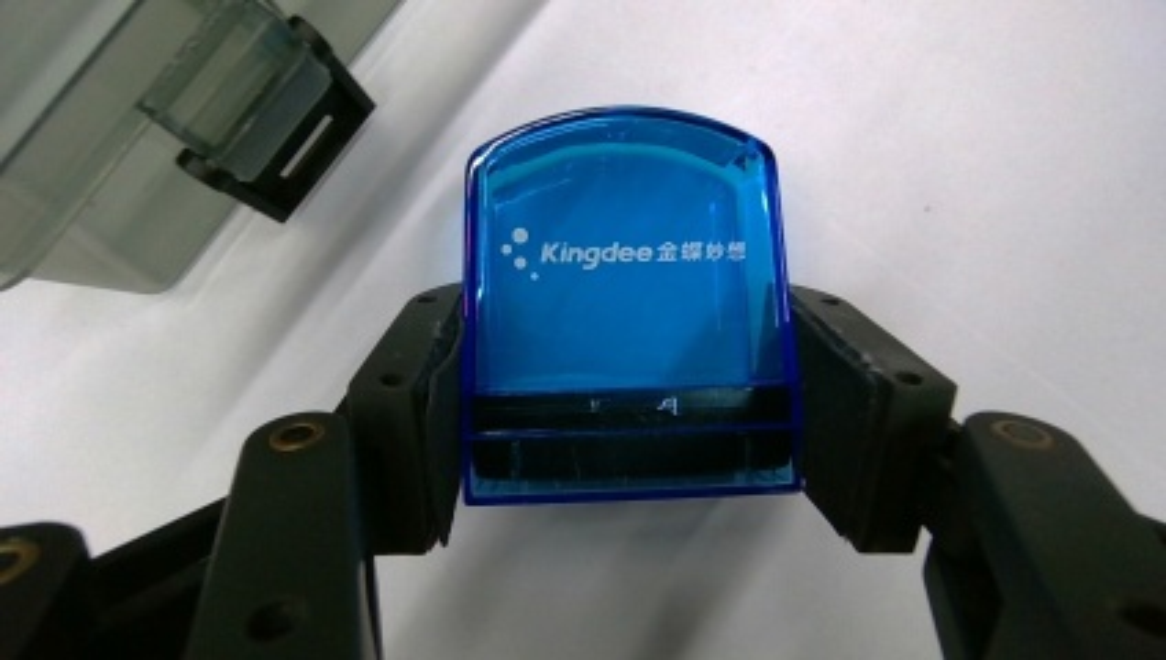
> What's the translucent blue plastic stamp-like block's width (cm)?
around 4.5cm
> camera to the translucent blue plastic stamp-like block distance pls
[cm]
around 8.1cm
